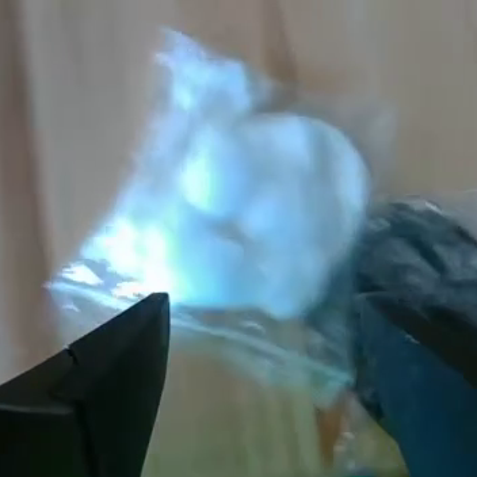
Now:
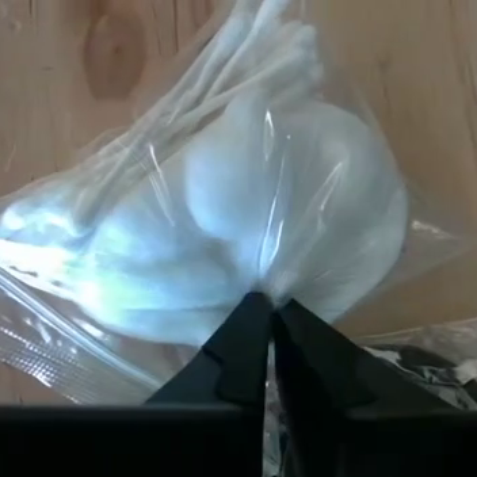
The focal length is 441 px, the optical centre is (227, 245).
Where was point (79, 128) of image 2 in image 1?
[174, 18]
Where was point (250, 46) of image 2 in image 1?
out of view
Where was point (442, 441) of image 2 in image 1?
on the gripper
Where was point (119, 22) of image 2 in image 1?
out of view
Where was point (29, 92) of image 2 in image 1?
out of view
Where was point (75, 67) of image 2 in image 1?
out of view
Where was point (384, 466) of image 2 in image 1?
on the gripper
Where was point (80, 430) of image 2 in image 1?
on the gripper
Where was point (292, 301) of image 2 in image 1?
on the gripper
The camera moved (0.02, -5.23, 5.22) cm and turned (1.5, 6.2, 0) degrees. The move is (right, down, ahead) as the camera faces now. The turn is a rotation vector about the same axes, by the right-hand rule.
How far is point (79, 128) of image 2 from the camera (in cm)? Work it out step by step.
In image 1: (174, 18)
Lens distortion: small
Corrected for the turn = (174, 18) rotated by (-1.5, -6.2, 0) degrees = (126, 28)
Shift in y = 28 - 128 = -100 px
Pixels from centre = 28 - 245 = -217 px
Depth = (focal length * move down - pixels from centre * move ahead) / shift = (441 * (-5.23) - (-217) * 5.22) / (-100) = (-2306.43 - (-1132.74)) / (-100) = -1173.69 / (-100) = 11.7 cm
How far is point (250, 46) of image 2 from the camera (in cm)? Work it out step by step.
In image 1: out of view, so can't triangulate
Depth by eye ≈ 12.5 cm
